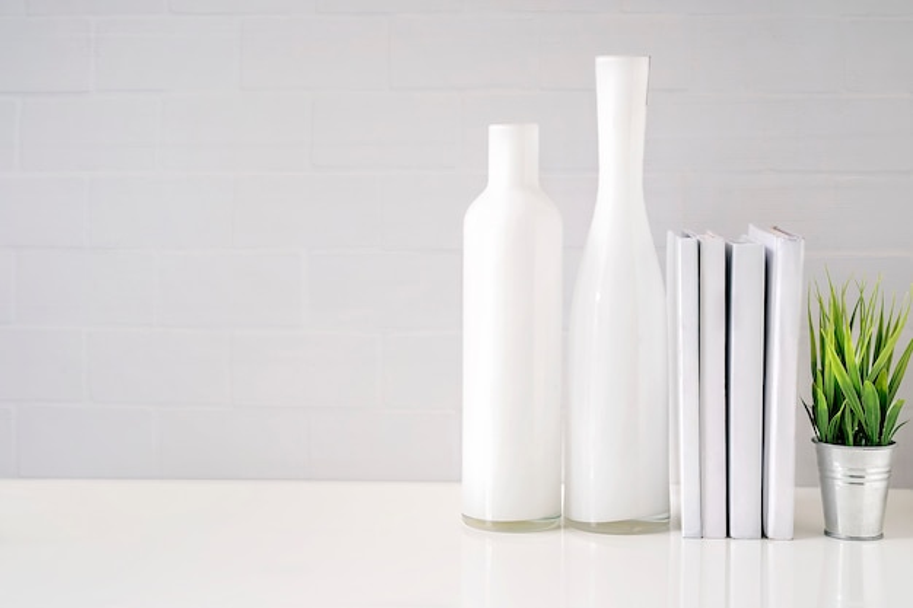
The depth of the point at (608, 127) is 119.9 cm.
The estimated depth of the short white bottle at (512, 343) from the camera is 118.7 cm.
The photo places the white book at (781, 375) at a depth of 116.8 cm.
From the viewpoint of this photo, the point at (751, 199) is 137.2 cm away.
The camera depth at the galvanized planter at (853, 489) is 118.5 cm.
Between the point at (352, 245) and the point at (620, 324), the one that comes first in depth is the point at (620, 324).
